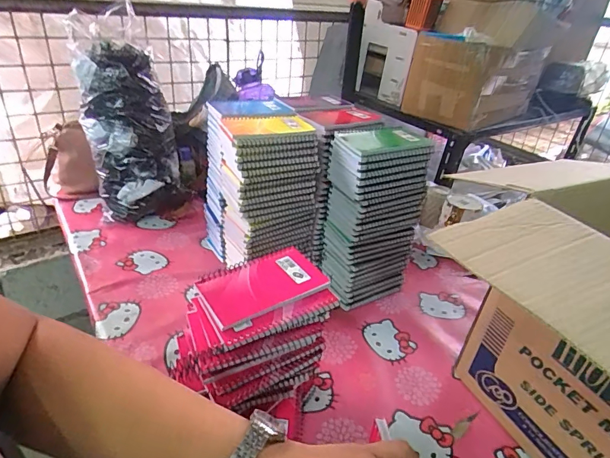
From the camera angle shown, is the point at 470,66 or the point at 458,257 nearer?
the point at 458,257

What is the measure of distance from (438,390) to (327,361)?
161 mm

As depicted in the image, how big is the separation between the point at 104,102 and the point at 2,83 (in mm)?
304

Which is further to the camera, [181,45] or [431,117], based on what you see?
[181,45]

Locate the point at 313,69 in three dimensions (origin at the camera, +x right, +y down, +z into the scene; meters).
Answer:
(0.029, -0.545, 1.397)

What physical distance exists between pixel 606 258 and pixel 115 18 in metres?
0.987

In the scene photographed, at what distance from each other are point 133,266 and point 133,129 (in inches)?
10.96

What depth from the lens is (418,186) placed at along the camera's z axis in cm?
64.1

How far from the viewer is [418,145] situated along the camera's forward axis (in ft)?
2.021

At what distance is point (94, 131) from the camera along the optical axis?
2.640 feet

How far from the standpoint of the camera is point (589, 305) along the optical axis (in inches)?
12.18

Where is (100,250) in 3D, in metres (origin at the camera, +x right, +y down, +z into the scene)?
(-0.387, 0.040, 0.777)

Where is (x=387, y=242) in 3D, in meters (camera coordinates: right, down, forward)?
(0.138, 0.022, 0.684)

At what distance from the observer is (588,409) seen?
16.51 inches

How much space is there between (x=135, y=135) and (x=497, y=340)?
28.93 inches

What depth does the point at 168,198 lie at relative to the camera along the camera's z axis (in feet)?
2.907

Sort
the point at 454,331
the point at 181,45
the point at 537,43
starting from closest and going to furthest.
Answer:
the point at 454,331 < the point at 537,43 < the point at 181,45

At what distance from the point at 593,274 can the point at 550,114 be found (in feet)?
4.256

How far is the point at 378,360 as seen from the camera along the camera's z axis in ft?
2.029

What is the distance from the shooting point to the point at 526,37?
1052mm

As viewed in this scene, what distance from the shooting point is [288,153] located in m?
0.615

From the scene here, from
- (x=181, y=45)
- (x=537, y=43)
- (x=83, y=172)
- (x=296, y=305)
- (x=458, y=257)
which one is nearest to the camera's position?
(x=458, y=257)

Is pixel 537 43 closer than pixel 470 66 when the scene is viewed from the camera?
No
